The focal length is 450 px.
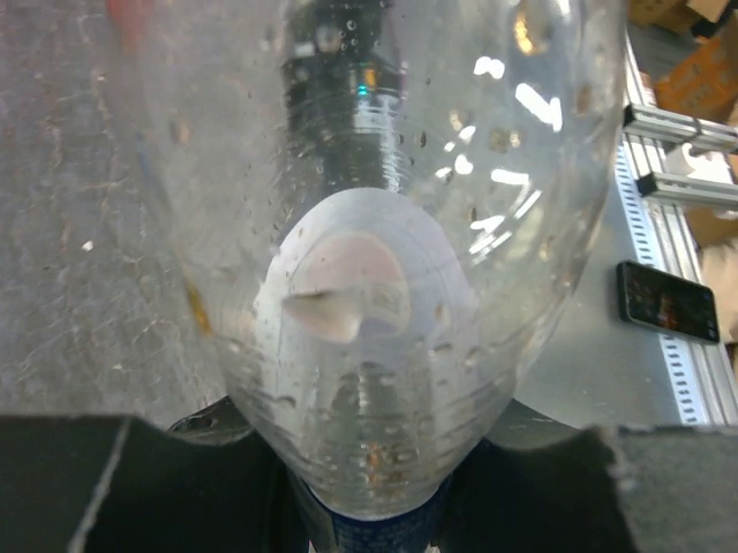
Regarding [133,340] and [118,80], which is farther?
[118,80]

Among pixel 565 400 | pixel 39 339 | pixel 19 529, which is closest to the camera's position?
pixel 19 529

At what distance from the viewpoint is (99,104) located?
387 mm

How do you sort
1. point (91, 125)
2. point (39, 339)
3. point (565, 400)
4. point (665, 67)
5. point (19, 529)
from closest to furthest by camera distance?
point (19, 529) < point (39, 339) < point (91, 125) < point (565, 400) < point (665, 67)

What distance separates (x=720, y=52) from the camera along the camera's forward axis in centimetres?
194.0

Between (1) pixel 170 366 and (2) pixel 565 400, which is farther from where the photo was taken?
(2) pixel 565 400

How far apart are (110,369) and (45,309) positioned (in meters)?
0.06

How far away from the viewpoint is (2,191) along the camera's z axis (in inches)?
13.35

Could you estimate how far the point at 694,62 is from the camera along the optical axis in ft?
6.65

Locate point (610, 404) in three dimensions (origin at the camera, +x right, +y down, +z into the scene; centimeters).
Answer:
(26.1, 14.2, 49.9)

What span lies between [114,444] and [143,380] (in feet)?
1.14

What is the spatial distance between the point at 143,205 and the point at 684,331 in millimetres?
624

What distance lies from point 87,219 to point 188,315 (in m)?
0.11

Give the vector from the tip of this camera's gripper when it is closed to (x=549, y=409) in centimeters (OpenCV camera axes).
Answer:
(18.2, 11.7, 31.7)

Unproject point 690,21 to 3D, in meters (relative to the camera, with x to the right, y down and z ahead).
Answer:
(1.631, -1.333, 2.324)

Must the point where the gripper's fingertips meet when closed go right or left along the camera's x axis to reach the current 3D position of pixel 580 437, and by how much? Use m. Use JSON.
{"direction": "right", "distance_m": 0.017}

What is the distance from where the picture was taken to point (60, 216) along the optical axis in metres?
0.35

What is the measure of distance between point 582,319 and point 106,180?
502mm

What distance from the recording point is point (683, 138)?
0.69 m

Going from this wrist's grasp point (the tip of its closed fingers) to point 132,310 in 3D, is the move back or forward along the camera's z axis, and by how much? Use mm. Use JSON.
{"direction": "forward", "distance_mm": 199}

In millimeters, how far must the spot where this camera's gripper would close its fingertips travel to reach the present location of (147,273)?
280

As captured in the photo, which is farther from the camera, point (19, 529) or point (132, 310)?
point (132, 310)

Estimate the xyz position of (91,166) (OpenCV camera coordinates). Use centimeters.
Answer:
(-23.4, -9.2, 36.9)

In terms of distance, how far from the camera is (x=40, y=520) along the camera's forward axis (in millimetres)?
29

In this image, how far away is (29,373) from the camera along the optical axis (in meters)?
0.31

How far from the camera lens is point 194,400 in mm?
347

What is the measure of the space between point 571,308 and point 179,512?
0.54m
